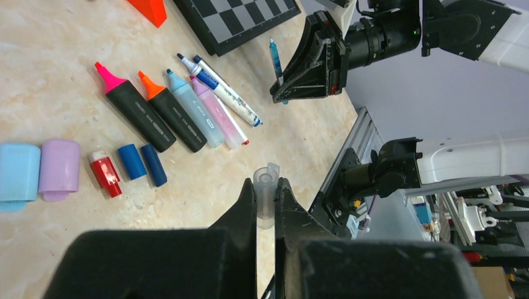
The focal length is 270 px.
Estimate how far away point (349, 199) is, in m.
0.52
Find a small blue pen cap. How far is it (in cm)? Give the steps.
Pixel: (151, 158)
Edge pixels: (146, 145), (162, 184)
Span in pixels = √((162 - 146)² + (184 - 145)²) = 42 px
True span ≈ 4.1 cm
Depth = focal length × true span / span in pixels = 270 × 4.1 / 42 = 26.4 cm
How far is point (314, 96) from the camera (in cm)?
40.1
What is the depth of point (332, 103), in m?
0.62
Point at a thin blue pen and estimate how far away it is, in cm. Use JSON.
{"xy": [281, 81], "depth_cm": 38.6}
